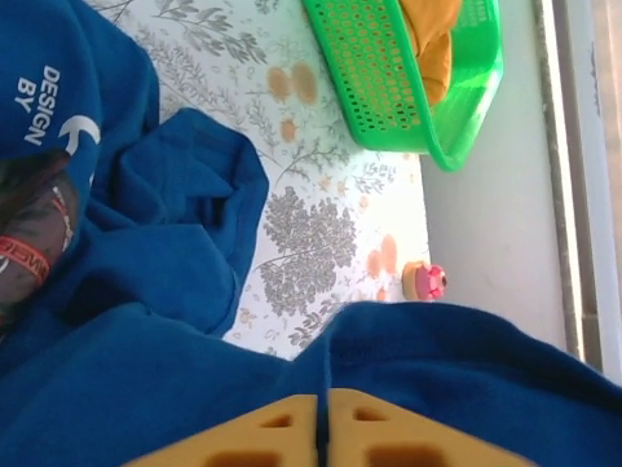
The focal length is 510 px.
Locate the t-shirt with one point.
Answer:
(163, 383)

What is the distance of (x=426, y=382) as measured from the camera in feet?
0.485

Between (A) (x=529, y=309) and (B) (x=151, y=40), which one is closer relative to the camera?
(B) (x=151, y=40)

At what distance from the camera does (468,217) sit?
784 millimetres

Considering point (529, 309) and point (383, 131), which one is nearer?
point (383, 131)

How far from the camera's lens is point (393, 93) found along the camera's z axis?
0.451 meters

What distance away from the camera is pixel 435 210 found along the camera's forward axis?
2.660ft

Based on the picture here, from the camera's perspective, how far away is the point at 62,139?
0.234 m

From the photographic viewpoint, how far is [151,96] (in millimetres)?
297

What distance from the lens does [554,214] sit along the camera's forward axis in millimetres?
711

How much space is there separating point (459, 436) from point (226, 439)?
0.110ft

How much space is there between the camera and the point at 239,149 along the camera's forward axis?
0.364 meters

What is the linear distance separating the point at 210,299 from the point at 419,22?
14.72 inches

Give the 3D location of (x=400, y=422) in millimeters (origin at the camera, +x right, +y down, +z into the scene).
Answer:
(14, 29, 78)

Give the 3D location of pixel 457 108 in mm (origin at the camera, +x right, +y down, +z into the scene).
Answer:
(172, -148, 597)

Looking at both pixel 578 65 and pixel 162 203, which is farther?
pixel 578 65

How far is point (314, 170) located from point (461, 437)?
397 mm

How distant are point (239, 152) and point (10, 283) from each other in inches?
7.72
